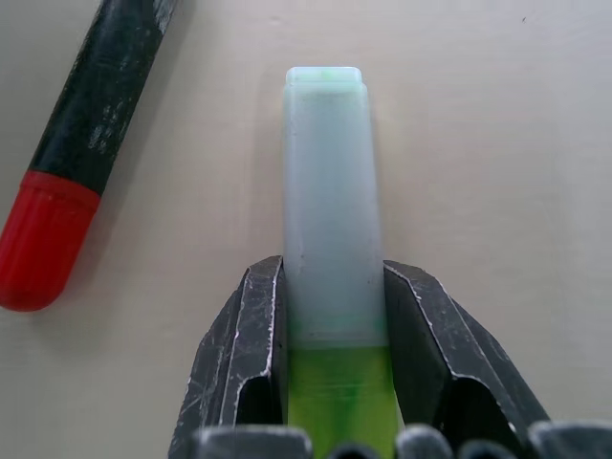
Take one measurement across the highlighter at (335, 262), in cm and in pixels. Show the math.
Actual size: about 2.3 cm
Opposite edges: (283, 264), (382, 262)
Size in pixels = sqrt((382 - 283)^2 + (264 - 262)^2) = 99 px
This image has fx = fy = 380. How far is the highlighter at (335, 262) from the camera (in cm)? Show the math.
Depth = focal length * actual size / size in pixels = 380 * 2.3 / 99 = 8.8 cm
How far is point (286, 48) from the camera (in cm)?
12.0
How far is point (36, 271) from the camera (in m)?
0.093
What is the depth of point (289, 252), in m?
0.088
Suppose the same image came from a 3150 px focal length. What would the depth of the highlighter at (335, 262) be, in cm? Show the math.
Depth = focal length * actual size / size in pixels = 3150 * 2.3 / 99 = 73.2 cm
